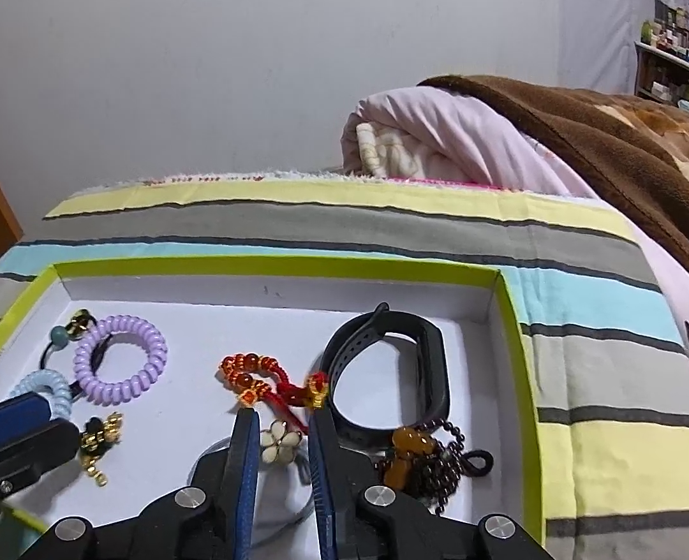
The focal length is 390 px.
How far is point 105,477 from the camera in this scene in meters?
0.131

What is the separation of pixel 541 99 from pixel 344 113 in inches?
32.57

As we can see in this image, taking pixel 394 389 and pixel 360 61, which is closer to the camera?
pixel 394 389

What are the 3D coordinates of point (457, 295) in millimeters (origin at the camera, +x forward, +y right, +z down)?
(188, 56, 7)

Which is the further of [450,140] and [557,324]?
[450,140]

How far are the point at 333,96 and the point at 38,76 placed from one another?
3.033ft

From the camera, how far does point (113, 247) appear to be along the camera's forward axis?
27.6 cm

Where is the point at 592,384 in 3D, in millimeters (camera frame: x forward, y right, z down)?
(158, 123, 45)

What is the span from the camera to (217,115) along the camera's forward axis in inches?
42.58

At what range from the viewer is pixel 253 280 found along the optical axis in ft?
0.668

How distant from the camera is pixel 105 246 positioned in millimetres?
279

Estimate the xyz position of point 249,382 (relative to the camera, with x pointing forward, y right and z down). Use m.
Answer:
(0.165, -0.041, 0.045)

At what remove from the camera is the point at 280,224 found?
275 mm

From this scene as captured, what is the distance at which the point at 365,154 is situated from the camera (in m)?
0.569

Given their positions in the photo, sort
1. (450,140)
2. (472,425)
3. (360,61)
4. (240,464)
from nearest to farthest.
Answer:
(240,464), (472,425), (450,140), (360,61)

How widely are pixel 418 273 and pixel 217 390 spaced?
0.110 meters

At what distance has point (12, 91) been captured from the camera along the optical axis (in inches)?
30.20

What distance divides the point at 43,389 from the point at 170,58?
108.7cm

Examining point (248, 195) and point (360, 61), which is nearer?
point (248, 195)

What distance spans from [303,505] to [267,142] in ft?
3.965

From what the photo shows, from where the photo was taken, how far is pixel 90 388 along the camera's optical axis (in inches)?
6.23

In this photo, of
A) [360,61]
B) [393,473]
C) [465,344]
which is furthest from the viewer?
[360,61]

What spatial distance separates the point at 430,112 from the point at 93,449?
0.520 m
